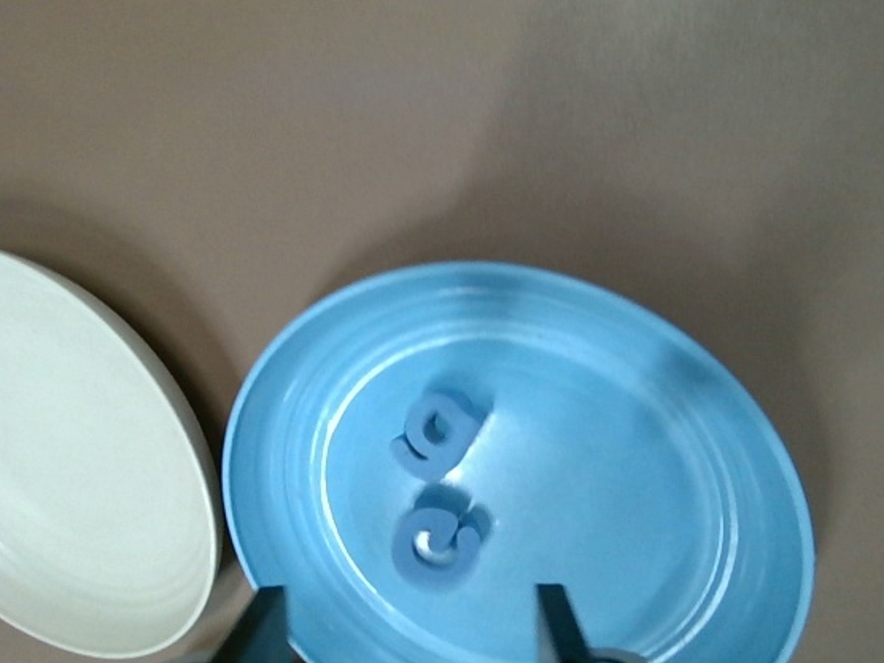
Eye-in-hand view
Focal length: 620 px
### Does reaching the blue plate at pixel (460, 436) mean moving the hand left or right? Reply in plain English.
Right, no doubt.

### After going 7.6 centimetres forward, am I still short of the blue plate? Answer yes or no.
no

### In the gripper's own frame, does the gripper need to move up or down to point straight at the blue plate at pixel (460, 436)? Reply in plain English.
It's up.

